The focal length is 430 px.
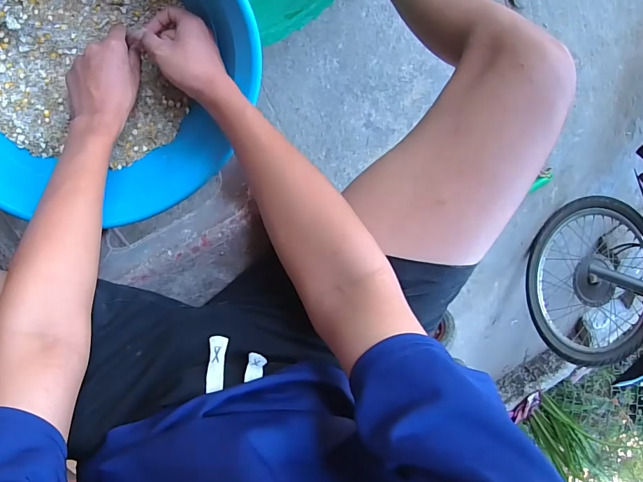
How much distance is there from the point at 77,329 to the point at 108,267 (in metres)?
0.182

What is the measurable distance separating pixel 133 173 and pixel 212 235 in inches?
7.36

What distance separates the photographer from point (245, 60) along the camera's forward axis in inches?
17.92

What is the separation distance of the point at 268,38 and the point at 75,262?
0.439m

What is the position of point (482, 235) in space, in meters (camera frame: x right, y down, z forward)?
(0.158, -0.007, 0.395)

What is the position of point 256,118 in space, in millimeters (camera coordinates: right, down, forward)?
(-59, -119, 405)

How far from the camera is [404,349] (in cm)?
27.7

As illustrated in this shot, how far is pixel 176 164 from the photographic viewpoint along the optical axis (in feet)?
1.747

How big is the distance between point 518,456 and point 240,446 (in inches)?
7.07

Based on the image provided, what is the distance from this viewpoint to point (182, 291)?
470 millimetres

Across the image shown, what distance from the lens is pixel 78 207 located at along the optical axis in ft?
1.084

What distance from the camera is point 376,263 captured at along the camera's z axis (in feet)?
1.106

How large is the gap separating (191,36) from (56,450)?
0.432 m

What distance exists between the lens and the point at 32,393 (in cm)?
21.7

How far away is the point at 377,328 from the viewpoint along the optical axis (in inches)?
11.53

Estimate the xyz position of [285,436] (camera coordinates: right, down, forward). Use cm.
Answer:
(-2.1, 14.3, 29.5)

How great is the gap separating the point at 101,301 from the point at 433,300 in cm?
32.4

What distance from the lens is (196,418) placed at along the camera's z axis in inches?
12.00
